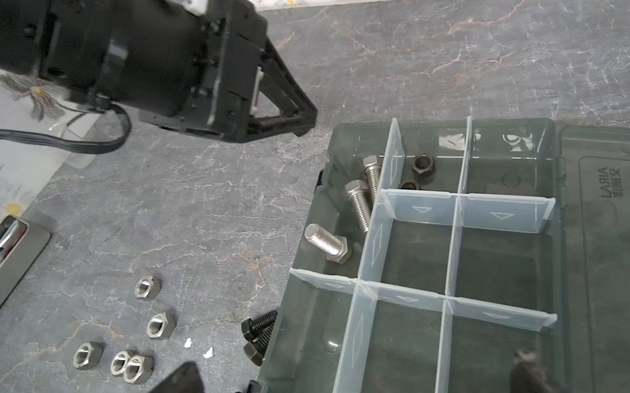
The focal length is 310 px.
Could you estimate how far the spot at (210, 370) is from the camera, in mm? Around 310 mm
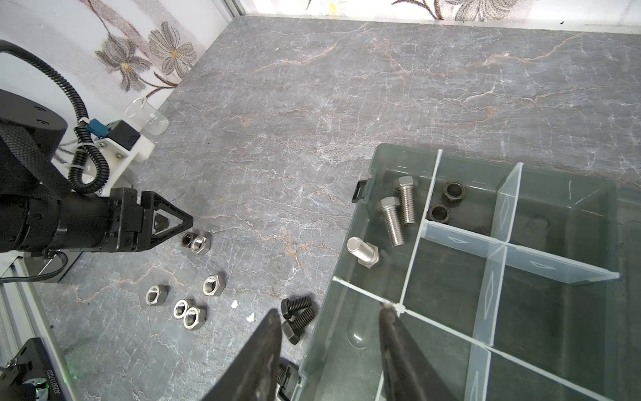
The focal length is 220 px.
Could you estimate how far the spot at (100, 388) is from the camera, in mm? Around 304 mm
